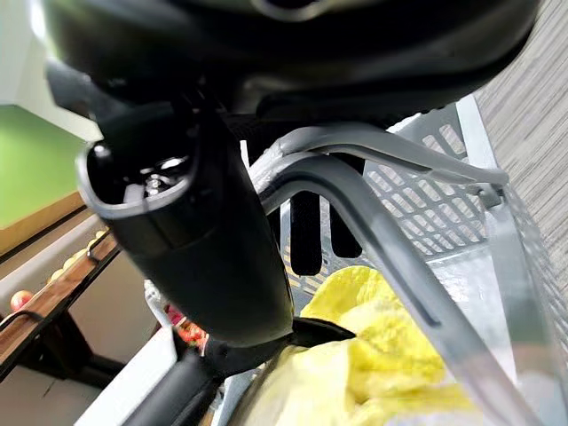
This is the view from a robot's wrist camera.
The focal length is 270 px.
Depth comparison of the surface at <557, 379> and the surface at <492, 407>: the farther is the surface at <557, 379>.
The camera sees the surface at <315, 186> at a depth of 7.1 cm.
From the viewpoint of this photo, the surface at <232, 272> is 6.7 cm away.
